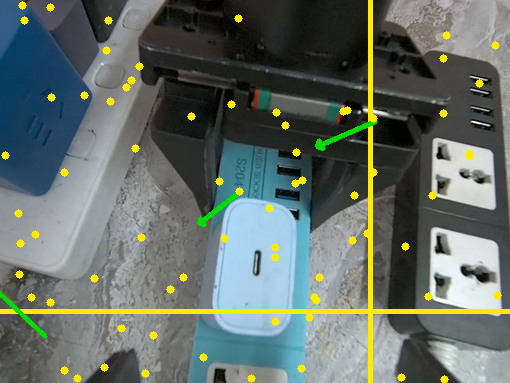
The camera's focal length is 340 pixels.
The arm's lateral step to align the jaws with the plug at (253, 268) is 0.6 cm left.
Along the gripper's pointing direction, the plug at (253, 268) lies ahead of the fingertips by 3.8 cm.
